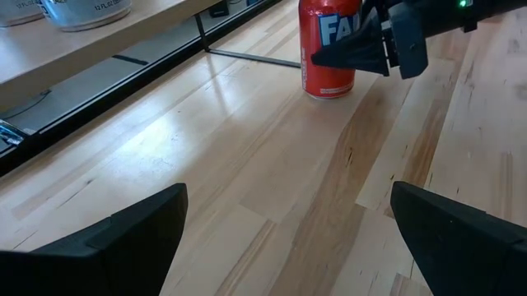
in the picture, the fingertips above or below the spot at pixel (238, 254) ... above
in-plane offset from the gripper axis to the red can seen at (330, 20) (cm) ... right 5.5, up 8.7
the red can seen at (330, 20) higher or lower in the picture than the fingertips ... higher
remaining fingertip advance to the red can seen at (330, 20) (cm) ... 20.0
